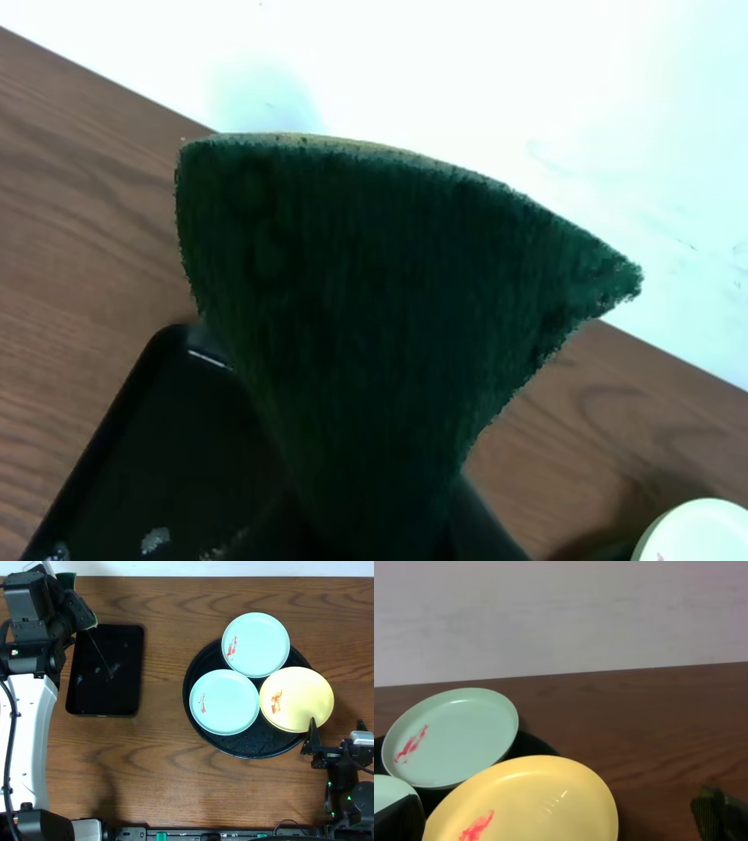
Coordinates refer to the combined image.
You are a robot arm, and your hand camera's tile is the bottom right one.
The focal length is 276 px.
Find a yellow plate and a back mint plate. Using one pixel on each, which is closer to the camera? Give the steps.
Yellow plate: at (529, 807), depth ≈ 28.3 cm
Back mint plate: at (453, 734), depth ≈ 39.4 cm
Compare the depths: 28.3 < 39.4
Closer to the camera: yellow plate
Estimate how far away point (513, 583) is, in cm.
51.2
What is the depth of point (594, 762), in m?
0.36
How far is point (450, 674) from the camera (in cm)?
59.7
